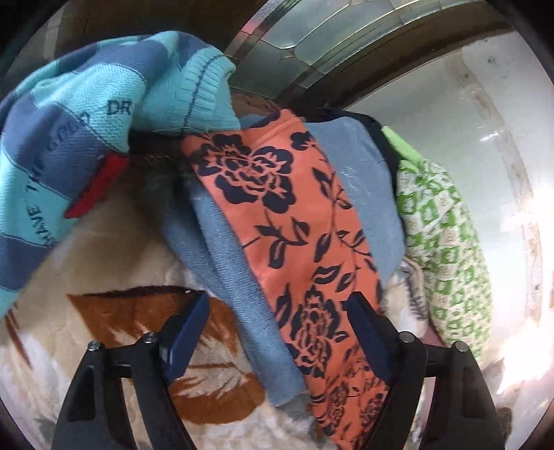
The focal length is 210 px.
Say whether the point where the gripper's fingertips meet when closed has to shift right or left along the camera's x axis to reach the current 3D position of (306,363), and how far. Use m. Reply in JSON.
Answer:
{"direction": "right", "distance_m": 0.021}

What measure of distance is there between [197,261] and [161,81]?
0.385ft

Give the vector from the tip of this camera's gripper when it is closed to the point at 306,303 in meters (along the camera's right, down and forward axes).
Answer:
(0.021, 0.010, 0.011)

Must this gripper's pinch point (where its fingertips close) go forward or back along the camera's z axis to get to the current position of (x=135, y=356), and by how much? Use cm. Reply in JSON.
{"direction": "back", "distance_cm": 7.5}

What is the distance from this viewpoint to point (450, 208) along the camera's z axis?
11.90 inches

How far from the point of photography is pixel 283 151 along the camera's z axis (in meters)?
0.157

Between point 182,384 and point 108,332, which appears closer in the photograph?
point 108,332

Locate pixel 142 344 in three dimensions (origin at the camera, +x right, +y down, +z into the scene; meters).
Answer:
(-0.051, 0.041, 0.062)

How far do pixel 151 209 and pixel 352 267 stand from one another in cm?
17.2

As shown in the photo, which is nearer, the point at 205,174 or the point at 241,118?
the point at 205,174

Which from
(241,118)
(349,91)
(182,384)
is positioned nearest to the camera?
(182,384)

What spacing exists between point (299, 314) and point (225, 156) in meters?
0.114

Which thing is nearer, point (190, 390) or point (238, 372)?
point (190, 390)

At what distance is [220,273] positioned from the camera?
12.5cm

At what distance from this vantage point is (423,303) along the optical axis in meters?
0.405

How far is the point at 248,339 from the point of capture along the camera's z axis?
131 mm

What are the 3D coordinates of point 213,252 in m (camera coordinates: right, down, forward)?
(-0.038, 0.009, 0.124)

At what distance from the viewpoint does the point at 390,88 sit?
25.63 inches

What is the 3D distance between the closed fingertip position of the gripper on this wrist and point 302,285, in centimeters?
2.1

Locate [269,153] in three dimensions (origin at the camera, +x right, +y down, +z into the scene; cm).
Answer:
(-0.5, -6.5, 15.2)

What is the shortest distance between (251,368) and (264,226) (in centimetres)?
11.1

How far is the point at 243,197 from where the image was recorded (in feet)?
0.397

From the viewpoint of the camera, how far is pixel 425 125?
60.6 centimetres

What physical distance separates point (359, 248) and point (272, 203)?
108mm

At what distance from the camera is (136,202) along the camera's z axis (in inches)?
4.80

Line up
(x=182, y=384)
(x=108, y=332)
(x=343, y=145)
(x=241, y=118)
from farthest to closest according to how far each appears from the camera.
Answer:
(x=343, y=145)
(x=241, y=118)
(x=182, y=384)
(x=108, y=332)

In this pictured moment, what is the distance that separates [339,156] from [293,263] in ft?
0.458
